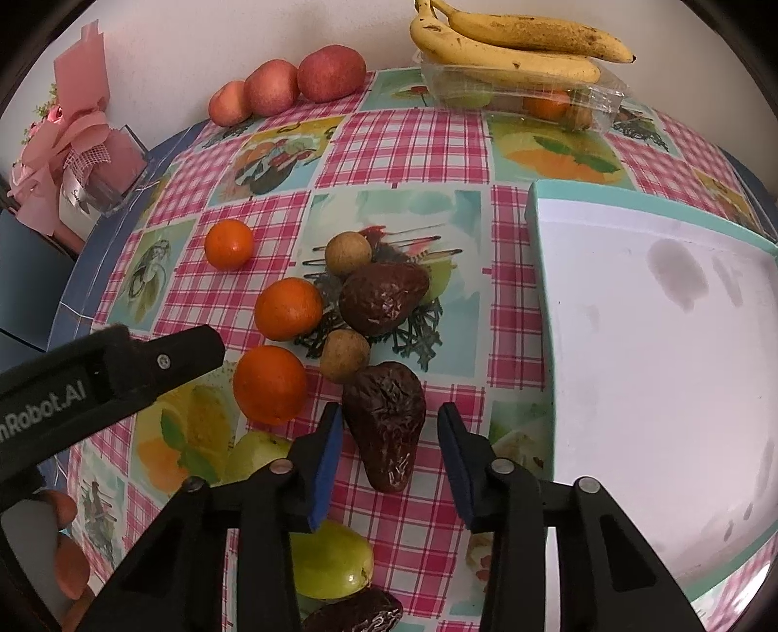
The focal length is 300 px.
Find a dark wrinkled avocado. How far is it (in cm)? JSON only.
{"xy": [379, 295], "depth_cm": 12.7}
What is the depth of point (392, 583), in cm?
10.7
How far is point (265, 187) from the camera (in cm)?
21.0
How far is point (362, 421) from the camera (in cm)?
10.4
